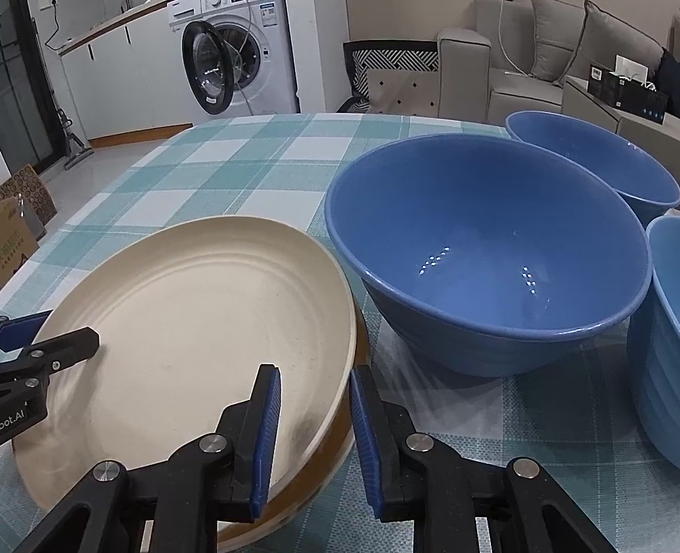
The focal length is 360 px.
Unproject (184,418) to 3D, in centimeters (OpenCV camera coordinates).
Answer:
(-7.3, 6.8, 14.8)

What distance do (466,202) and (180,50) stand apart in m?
1.844

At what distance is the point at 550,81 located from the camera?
48.95 inches

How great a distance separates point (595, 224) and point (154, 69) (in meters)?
2.191

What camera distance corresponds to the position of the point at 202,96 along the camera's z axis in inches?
57.70

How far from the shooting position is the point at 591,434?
14.7cm

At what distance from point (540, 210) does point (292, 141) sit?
34.5cm

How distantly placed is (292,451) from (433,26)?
2.046 m

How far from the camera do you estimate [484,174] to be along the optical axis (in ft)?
0.717

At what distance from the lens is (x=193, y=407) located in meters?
0.153

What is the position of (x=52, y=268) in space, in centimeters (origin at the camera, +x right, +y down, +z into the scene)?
(-30.4, -1.2, 28.6)

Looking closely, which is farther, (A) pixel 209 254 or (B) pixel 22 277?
(B) pixel 22 277

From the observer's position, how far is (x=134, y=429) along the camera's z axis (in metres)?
0.142

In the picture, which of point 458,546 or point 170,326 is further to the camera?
point 170,326

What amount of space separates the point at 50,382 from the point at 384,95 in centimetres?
210.3

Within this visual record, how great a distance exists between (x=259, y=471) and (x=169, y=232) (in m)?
0.189

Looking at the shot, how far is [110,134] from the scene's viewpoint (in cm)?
200.0

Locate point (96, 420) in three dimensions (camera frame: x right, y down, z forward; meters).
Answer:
(-0.128, 0.076, 0.145)

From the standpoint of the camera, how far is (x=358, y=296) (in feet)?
0.772

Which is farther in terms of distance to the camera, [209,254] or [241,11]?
[241,11]

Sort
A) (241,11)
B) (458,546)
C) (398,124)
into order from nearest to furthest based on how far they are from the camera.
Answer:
(458,546) → (398,124) → (241,11)

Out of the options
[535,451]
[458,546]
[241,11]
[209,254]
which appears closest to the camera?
[458,546]

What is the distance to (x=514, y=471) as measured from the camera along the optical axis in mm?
63
